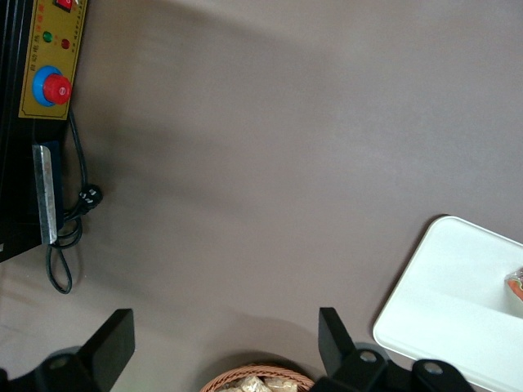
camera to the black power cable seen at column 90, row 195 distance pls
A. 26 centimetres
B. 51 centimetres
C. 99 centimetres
B. 51 centimetres

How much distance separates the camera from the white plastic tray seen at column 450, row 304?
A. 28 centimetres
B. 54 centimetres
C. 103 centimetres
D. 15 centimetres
B. 54 centimetres

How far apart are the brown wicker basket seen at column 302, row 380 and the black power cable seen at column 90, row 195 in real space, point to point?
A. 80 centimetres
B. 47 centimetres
B. 47 centimetres

